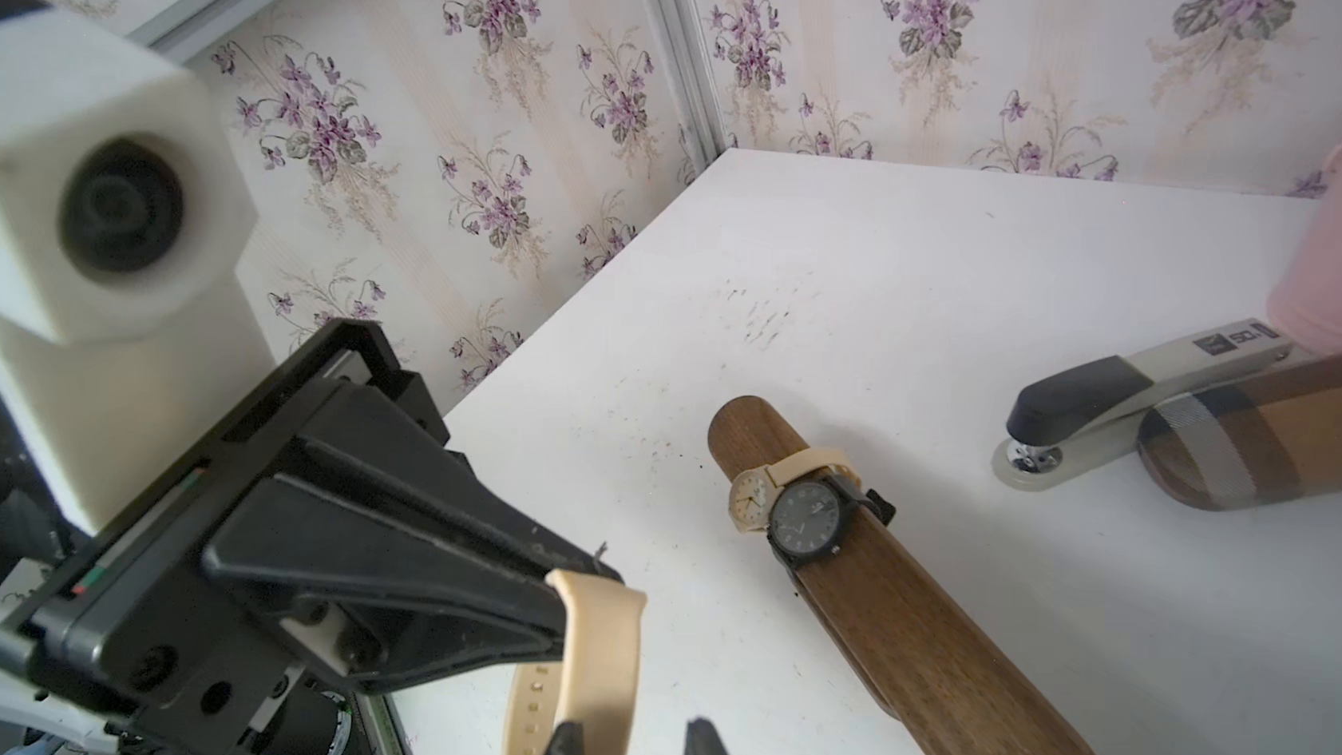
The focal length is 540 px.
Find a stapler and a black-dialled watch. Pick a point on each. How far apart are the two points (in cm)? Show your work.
Stapler: pixel (1074, 419), depth ≈ 29.8 cm
Black-dialled watch: pixel (819, 502), depth ≈ 28.5 cm
Gap across the image ≈ 15.2 cm
Depth gap = 29.8 - 28.5 = 1.3 cm
Straight-line distance = sqrt(gap across the image^2 + depth gap^2) = sqrt(15.2^2 + 1.3^2) = 15.3 cm
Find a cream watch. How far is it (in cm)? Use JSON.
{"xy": [584, 689], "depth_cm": 9.9}
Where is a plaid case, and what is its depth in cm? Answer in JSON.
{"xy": [1223, 442], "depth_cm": 27.8}
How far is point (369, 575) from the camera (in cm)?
10.8
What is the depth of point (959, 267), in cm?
46.5
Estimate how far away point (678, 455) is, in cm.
47.1
